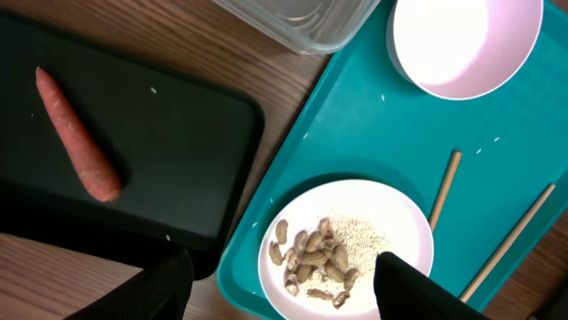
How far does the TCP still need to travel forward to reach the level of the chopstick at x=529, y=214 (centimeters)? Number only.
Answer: 19.1
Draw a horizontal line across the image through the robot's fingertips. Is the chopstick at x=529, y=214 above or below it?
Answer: above
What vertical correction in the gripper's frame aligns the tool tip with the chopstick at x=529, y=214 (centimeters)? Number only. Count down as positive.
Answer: 12.3
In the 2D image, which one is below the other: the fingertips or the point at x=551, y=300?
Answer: the point at x=551, y=300
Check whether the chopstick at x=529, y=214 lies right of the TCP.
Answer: yes
